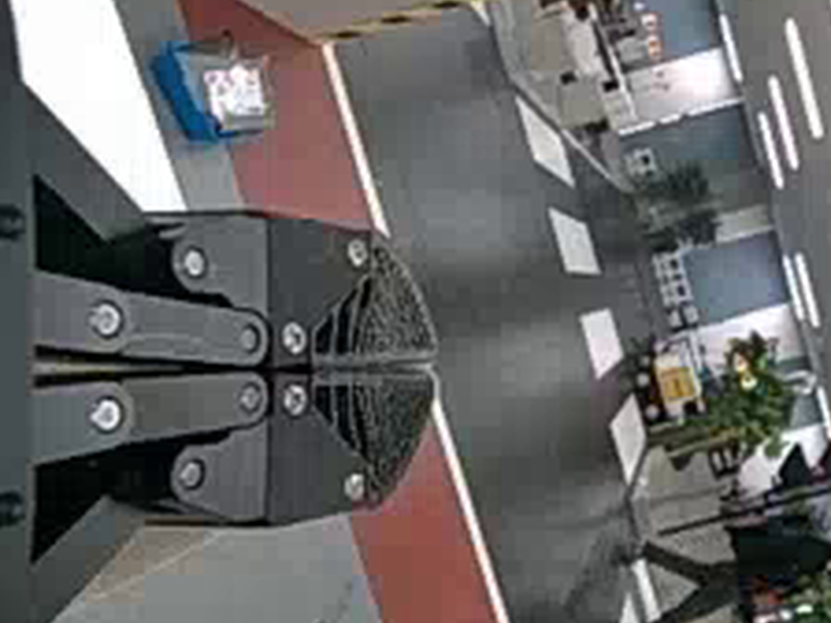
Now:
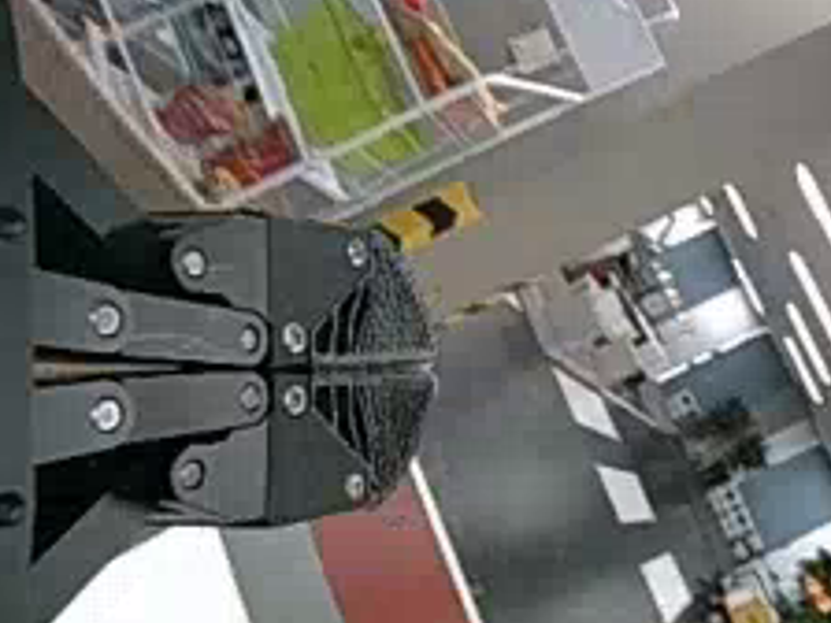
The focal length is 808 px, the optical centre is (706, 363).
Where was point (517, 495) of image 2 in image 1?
[467, 224]
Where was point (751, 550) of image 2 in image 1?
[685, 321]
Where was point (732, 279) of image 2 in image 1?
[716, 38]
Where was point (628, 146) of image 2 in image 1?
out of view
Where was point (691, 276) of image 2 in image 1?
[674, 25]
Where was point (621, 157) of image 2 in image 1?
out of view
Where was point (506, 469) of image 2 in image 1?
[458, 194]
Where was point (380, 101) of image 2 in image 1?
out of view
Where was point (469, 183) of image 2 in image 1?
out of view
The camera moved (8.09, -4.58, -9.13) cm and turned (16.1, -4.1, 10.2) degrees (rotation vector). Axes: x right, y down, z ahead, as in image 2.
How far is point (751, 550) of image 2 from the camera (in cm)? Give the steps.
Same point in image 1: (685, 321)
Lens distortion: small
Corrected for the turn = (685, 321) rotated by (-16.1, 4.1, -10.2) degrees = (756, 550)
Shift in x = 756 - 751 = 5 px, too small to triangulate
Depth by eye ≈ 1515.8 cm
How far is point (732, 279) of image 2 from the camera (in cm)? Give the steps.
Same point in image 1: (716, 38)
Lens distortion: small
Corrected for the turn = (716, 38) rotated by (-16.1, 4.1, -10.2) degrees = (737, 278)
Shift in x = 737 - 732 = 5 px, too small to triangulate
Depth by eye ≈ 1421.8 cm
